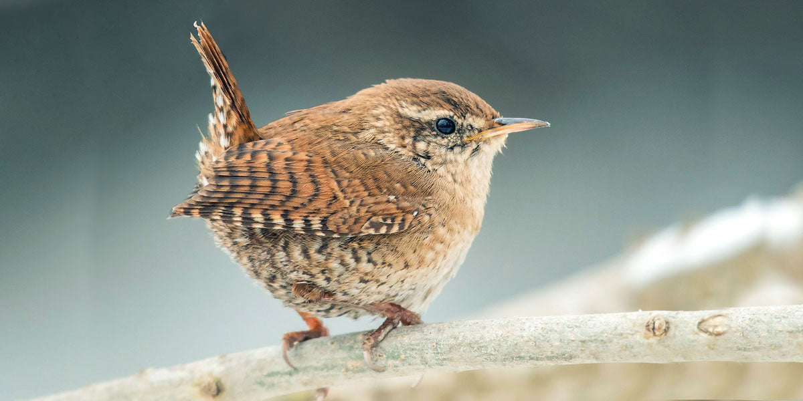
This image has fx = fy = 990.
Is the distance from the camera to the spot at [2, 105] greater than the distance to the spot at [259, 212]? True or false?
True
Give an estimate of the distance between the small brown bird at [346, 193] and the spot at [225, 210]. Use a full sentence.
The small brown bird at [346, 193] and the spot at [225, 210] sit about 0.9 inches from each other.
Based on this photo, what's the distance between the spot at [2, 105] and the spot at [255, 172]? Use a full sentence.
From the spot at [2, 105] to the spot at [255, 172] it is 3.7 inches.
please estimate depth for the small brown bird
Use a full sentence.
The z-distance from the camera to the small brown bird is 7.1 inches.
Is the spot at [225, 210] out past 10 inches from the camera? True or false?
False
